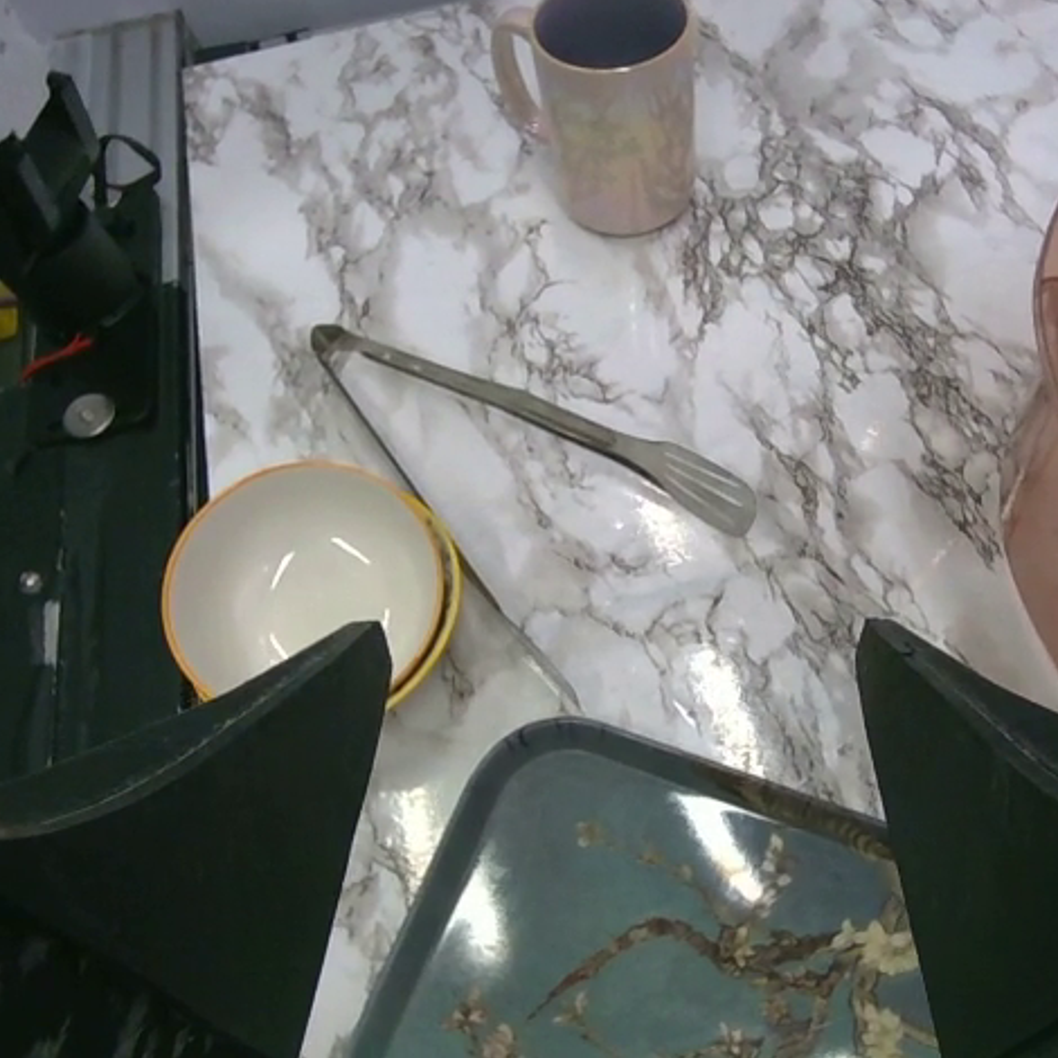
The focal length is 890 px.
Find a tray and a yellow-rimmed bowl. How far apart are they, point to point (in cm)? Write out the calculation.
Tray: pixel (671, 928), depth ~ 36.2 cm
Yellow-rimmed bowl: pixel (300, 572), depth ~ 38.6 cm
Difference across the image ~ 21.7 cm
Depth difference = 38.6 - 36.2 = 2.4 cm
Straight-line distance = sqrt(difference across the image**2 + depth difference**2) = sqrt(21.7**2 + 2.4**2) = 21.8 cm
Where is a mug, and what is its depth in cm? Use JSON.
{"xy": [611, 95], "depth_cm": 45.4}
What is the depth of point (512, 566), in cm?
44.7
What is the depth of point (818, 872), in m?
0.37
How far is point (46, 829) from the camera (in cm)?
6.8
